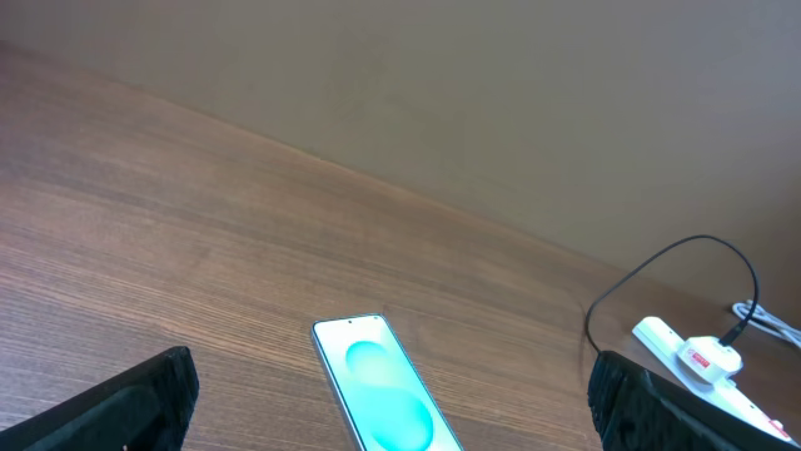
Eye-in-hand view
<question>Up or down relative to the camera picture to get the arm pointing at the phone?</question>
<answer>down</answer>
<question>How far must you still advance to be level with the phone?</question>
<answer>12.7cm</answer>
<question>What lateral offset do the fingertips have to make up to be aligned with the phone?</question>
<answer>left 0.6cm</answer>
